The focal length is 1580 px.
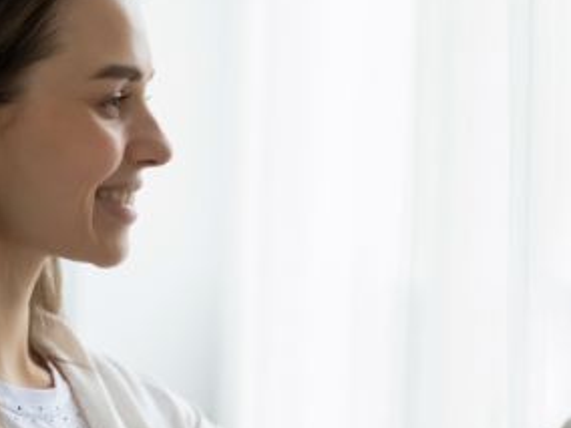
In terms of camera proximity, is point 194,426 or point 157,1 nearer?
point 194,426

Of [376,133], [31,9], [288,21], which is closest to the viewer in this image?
[31,9]

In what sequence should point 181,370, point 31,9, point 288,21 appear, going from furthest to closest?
1. point 181,370
2. point 288,21
3. point 31,9

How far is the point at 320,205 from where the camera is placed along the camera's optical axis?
7.70 feet

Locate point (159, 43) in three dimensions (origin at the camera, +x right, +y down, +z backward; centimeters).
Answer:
(-29, -39, -357)

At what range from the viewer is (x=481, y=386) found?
5.27 feet

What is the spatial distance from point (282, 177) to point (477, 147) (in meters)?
0.99

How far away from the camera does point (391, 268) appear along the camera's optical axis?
2.03 m

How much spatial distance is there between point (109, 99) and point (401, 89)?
2.39 feet

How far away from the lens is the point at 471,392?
1.63 meters

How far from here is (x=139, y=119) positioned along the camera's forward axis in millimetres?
1338

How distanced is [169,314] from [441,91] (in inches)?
78.7

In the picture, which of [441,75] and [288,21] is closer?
[441,75]

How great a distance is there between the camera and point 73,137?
1285mm

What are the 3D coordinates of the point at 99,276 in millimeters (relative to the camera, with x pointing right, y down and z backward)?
(-415, 139, -3504)

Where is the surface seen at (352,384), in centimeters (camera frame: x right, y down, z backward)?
(9, 23, -216)

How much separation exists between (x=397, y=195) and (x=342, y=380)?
0.37m

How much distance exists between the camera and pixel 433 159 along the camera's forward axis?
67.3 inches

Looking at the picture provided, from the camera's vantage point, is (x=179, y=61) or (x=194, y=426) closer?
(x=194, y=426)

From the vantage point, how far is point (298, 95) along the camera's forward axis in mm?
2478

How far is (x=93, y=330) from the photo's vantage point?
354 centimetres

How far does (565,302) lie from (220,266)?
4.78 feet

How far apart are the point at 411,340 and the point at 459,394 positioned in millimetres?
162
